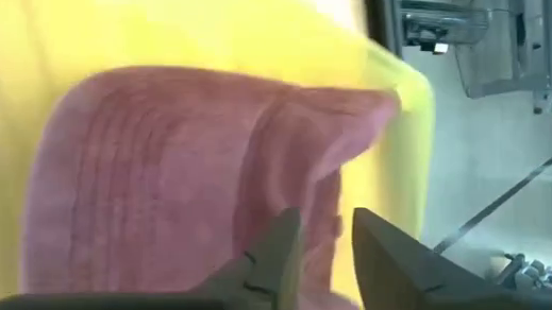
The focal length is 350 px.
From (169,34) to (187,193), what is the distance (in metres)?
0.09

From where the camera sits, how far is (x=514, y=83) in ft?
7.29

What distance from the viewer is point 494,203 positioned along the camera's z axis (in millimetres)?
2749

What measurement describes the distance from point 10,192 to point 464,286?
16.1 centimetres

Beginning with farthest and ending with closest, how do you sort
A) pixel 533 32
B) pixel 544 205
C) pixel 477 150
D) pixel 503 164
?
pixel 544 205 → pixel 503 164 → pixel 477 150 → pixel 533 32

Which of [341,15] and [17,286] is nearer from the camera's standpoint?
[17,286]

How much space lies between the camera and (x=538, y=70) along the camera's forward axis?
210.2 cm

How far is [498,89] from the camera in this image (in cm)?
230.3

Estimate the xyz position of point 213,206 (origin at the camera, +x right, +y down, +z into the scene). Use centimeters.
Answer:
(-2.3, 1.9, 13.0)

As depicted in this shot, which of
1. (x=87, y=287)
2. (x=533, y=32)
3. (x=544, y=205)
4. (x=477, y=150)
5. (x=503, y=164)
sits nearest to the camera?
(x=87, y=287)

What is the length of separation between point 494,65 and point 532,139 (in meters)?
1.52

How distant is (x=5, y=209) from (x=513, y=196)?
3.67 meters

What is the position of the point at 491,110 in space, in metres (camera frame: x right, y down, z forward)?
(1.730, -0.354, 2.646)

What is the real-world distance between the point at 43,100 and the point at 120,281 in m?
0.08

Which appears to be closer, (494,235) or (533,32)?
(533,32)

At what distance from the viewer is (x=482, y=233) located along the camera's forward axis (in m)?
2.60

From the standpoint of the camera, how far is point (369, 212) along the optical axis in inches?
3.89

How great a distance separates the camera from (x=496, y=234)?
277.1cm

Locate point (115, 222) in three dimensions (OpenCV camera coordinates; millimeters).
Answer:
(-56, 24, 123)

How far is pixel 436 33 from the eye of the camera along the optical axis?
3.675 ft

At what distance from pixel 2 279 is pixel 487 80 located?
2.82m

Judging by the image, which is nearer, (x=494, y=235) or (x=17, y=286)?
(x=17, y=286)

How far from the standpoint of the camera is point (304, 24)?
0.24 meters
